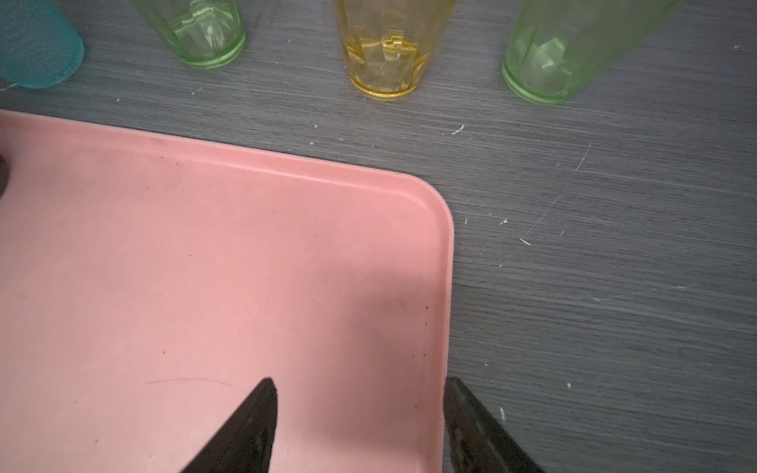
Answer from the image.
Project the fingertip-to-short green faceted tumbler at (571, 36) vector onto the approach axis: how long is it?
Roughly 12.7 centimeters.

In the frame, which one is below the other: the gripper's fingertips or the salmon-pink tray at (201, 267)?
In the frame, the gripper's fingertips are below the salmon-pink tray at (201, 267).

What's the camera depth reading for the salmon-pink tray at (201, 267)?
16.3 centimeters from the camera.

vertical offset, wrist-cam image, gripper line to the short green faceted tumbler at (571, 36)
Jog 11.7 centimeters up.

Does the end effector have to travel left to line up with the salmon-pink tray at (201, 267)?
yes

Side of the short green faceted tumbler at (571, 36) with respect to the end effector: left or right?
Right, as far as I can tell.

